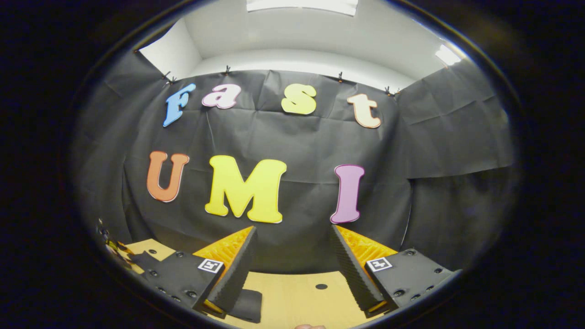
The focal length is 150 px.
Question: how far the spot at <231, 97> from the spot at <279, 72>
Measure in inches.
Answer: about 18.6 in

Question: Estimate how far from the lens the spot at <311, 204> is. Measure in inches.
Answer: about 26.6 in

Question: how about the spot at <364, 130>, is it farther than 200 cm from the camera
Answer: no

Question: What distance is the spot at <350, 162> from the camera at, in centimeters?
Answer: about 74.6 cm

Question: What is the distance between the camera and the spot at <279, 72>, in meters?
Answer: about 0.982 m

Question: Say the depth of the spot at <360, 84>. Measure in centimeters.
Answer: about 99.3 cm

